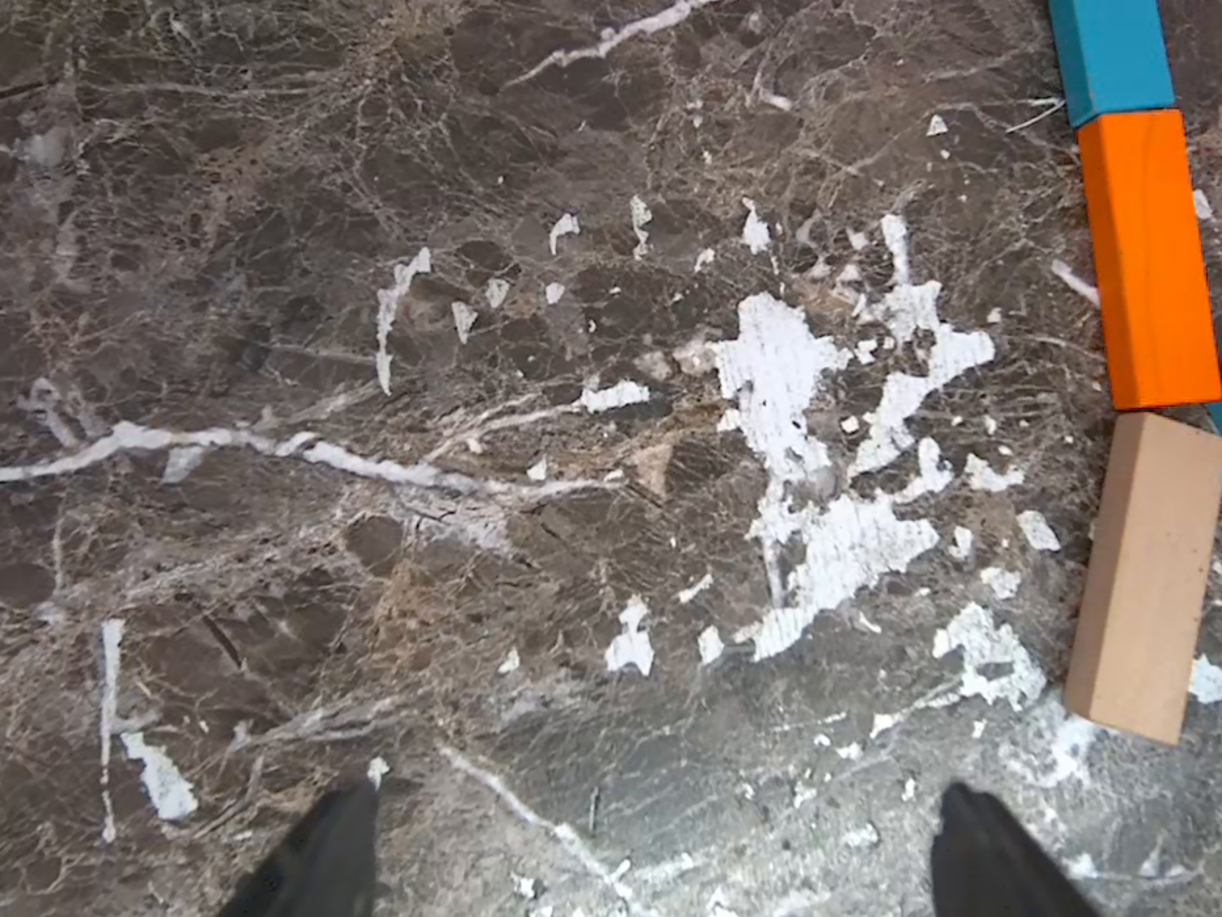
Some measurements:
Prompt: What's the end-to-end length of the orange block seen at [1151, 274] in metres?
Response: Approx. 0.088 m

Prompt: How much is the width of the orange block seen at [1151, 274] in metres?
Response: Approx. 0.033 m

